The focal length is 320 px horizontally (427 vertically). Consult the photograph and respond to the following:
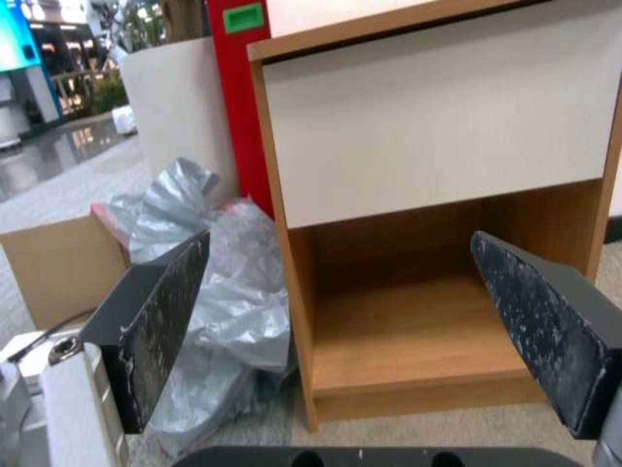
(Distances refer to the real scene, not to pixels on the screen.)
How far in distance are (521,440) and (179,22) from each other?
1052 mm

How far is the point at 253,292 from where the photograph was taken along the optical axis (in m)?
0.462

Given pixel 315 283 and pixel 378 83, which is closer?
pixel 378 83

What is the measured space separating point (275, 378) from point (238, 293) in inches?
6.67

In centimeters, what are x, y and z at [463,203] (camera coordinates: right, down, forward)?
(32.3, -4.6, 67.3)

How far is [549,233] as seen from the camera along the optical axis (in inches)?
18.00

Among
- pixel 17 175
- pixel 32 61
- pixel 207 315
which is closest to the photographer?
pixel 207 315

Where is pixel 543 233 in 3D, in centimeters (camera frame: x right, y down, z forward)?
(34.7, 0.2, 47.1)

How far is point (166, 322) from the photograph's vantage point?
9.0 cm

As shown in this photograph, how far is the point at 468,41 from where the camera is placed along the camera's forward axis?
0.308 m

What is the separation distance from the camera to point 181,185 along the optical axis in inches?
30.27

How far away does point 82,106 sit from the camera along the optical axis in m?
5.131

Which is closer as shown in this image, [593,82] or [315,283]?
[593,82]

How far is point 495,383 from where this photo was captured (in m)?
0.458

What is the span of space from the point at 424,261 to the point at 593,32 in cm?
41.0

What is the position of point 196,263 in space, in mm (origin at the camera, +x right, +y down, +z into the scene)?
(-41, 8, 113)

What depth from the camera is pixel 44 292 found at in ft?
2.493

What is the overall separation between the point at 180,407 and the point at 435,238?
0.552 metres

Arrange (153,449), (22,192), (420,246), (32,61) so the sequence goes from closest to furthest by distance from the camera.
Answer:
(153,449), (420,246), (22,192), (32,61)

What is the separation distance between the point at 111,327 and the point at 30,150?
16.685 ft

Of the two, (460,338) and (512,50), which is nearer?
(512,50)

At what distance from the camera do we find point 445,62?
317 millimetres

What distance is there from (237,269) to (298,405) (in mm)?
207
